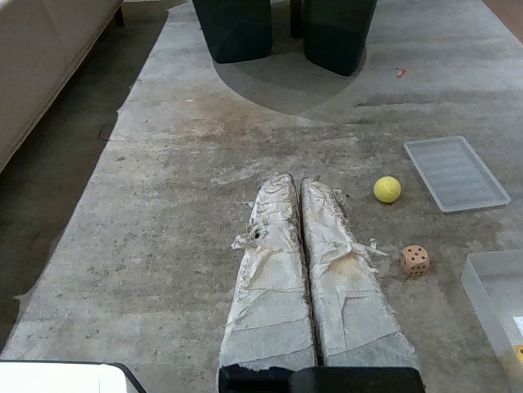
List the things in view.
Taped gripper fingers, yellow ball, die, translucent lid, clear container, dark objects at the top, grey surface

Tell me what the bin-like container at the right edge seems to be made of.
It seems to be made of translucent plastic.

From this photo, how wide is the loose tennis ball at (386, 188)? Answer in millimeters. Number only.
69

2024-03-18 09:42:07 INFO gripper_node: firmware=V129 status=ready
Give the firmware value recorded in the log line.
V129

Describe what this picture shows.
A gripper with two fingers wrapped in worn, pale tape points over a stained grey surface, with a small yellow ball, a die and translucent plastic items to the right.

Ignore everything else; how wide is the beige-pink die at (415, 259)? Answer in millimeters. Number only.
59

